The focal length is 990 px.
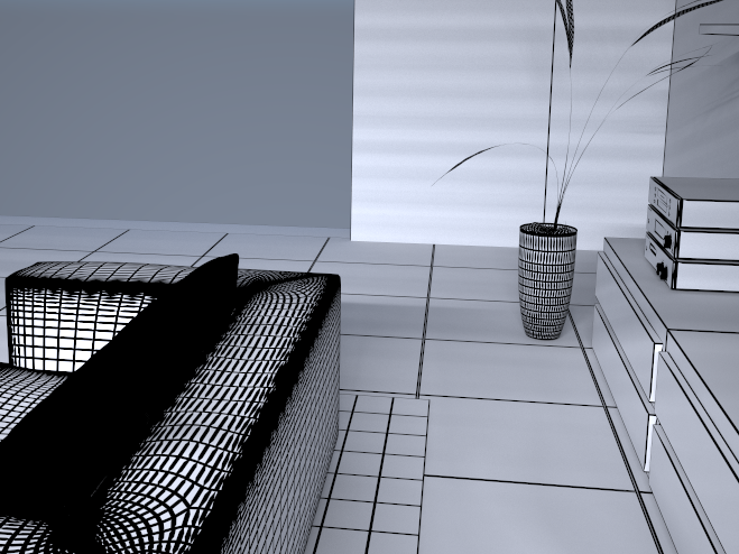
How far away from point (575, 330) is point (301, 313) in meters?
2.06

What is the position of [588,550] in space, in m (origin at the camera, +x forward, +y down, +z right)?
(2.42, 0.64, 0.51)

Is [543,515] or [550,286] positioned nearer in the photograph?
[543,515]

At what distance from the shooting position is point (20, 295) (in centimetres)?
257

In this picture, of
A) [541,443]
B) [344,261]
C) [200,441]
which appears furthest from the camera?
[344,261]

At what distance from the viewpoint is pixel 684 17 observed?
16.4 ft

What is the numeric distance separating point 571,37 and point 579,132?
5.56 feet

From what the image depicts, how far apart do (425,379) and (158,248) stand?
2351 millimetres

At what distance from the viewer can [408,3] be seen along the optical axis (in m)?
5.29

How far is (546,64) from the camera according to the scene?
209 inches

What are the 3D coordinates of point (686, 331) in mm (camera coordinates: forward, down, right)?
(2604, 135, 804)

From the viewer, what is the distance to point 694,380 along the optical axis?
232 centimetres

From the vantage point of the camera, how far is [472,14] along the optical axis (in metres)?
5.28

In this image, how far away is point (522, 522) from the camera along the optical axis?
254 cm

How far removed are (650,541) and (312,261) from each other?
292 centimetres

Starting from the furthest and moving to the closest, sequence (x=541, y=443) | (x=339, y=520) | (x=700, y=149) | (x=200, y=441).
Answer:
(x=700, y=149)
(x=541, y=443)
(x=339, y=520)
(x=200, y=441)

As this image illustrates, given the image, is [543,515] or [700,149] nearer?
[543,515]

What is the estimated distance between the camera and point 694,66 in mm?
4759

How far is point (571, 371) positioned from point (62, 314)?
1.87 metres

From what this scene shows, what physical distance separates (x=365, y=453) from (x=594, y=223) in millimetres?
3004

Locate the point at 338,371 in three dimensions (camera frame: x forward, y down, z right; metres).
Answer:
(2.71, 0.26, -0.09)

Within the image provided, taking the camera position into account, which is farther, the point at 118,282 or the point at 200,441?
the point at 118,282

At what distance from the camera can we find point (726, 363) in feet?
7.77
